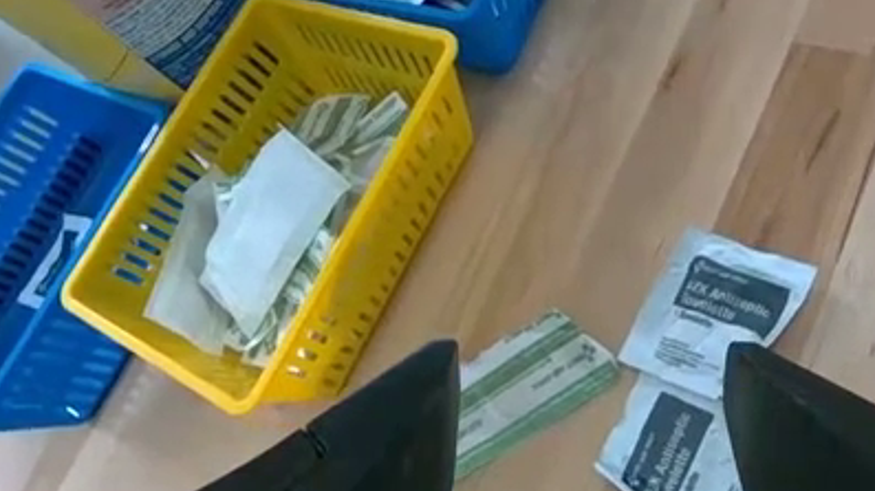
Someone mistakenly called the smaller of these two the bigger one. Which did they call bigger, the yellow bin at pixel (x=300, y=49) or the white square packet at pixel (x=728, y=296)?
the white square packet
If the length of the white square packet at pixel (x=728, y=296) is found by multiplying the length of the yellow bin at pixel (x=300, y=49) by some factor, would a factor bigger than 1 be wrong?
yes
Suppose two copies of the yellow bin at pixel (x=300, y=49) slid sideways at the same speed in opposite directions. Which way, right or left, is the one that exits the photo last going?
right
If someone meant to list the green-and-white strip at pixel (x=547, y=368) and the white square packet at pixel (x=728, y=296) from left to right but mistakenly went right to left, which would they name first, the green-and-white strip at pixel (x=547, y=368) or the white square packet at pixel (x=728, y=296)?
the white square packet
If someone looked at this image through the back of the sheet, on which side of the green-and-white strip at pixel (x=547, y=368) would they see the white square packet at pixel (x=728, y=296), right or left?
left
